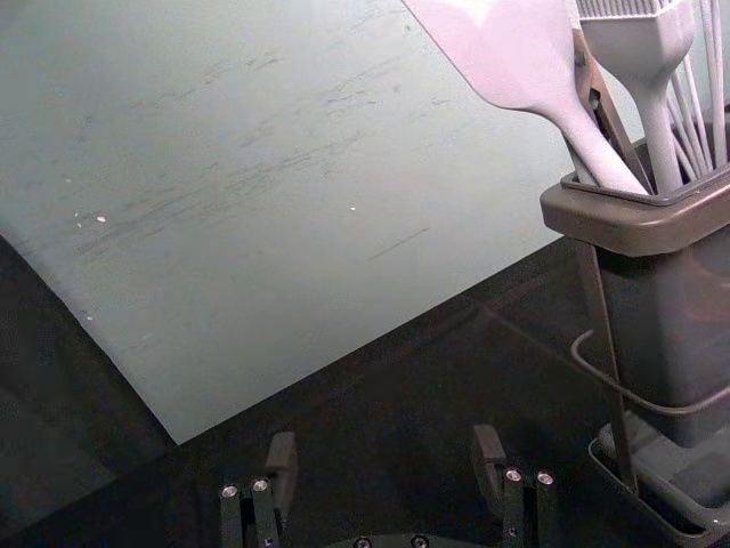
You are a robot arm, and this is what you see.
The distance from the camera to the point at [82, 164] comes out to 566 mm.
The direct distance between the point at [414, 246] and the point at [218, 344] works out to 353 mm.
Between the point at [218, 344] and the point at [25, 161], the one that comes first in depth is the point at [25, 161].
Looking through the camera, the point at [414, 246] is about 758 mm away.
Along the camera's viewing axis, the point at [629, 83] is 150 mm out.
